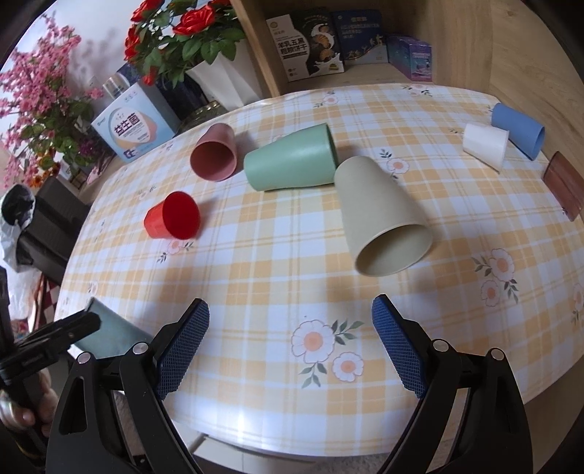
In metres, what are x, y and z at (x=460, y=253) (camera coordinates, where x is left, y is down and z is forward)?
(-0.173, 0.011, 0.177)

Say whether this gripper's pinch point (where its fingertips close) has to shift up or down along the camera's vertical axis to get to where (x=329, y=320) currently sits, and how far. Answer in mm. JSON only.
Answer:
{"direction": "down", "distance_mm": 33}

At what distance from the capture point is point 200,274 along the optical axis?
0.836 ft

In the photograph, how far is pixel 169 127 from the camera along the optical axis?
0.561 meters

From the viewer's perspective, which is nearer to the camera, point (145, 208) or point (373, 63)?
point (145, 208)

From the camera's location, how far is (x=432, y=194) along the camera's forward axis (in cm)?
21.9

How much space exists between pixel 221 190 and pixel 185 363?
0.280 m

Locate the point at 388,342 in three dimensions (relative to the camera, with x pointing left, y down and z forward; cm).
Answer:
(-4.7, 4.6, 8.9)

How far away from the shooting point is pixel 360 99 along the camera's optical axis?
361mm

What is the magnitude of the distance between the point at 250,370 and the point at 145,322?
166 mm

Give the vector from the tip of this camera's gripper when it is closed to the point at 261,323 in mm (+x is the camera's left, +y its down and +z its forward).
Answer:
(26, 41, 76)

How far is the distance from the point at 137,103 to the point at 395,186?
2.334 ft

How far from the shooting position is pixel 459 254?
17.7 cm

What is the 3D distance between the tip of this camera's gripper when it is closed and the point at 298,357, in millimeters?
83

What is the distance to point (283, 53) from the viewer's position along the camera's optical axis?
0.468 metres

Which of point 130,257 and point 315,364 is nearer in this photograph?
point 315,364

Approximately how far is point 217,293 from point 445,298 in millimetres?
231

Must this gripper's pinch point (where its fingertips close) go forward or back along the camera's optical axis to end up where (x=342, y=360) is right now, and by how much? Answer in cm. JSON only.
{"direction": "forward", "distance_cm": 3.9}

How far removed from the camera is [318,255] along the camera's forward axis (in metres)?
0.224

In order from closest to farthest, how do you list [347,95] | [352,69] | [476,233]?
[476,233] → [347,95] → [352,69]

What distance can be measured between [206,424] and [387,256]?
0.814ft

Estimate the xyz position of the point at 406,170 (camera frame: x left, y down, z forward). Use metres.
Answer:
(-0.149, -0.090, 0.245)

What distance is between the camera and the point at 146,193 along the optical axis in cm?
40.5

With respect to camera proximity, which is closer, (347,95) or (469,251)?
(469,251)

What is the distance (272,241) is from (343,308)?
0.107m

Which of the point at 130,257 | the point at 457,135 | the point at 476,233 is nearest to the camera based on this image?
the point at 476,233

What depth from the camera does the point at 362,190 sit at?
0.575ft
